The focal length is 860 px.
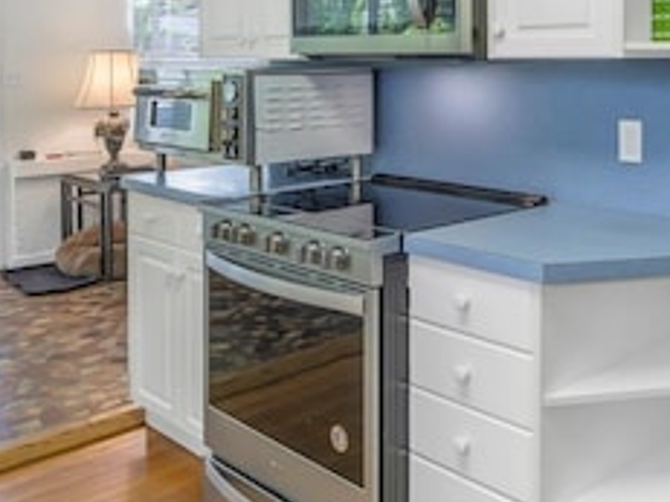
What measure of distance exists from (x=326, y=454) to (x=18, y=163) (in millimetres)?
4431

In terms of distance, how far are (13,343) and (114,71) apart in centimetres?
227

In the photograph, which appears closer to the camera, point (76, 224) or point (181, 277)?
point (181, 277)

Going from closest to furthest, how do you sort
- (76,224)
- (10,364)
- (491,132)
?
(491,132), (10,364), (76,224)

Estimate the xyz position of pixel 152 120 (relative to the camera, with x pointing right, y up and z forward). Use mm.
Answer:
(-621, 472, 3165)

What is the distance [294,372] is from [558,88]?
1.11m

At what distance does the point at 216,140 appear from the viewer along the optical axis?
2837 millimetres

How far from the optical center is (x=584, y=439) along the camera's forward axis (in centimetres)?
202

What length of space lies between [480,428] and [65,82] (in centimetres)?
509

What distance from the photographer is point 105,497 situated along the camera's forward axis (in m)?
3.07

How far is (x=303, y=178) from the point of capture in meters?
3.16

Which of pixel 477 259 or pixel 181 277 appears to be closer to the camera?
pixel 477 259

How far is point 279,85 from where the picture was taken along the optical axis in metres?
2.82

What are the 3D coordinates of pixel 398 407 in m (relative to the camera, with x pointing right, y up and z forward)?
(0.17, -0.38, 2.23)

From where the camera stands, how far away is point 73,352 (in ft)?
14.8

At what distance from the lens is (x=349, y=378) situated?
2.27m

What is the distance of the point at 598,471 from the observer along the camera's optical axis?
81.2 inches

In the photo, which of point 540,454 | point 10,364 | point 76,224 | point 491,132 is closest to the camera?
point 540,454

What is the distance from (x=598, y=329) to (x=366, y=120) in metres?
1.39

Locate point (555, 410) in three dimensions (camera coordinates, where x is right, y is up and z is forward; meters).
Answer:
(0.50, -0.35, 1.95)

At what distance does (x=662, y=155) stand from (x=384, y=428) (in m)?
1.02

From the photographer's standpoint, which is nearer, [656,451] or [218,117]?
[656,451]

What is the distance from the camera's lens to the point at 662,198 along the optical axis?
7.42ft
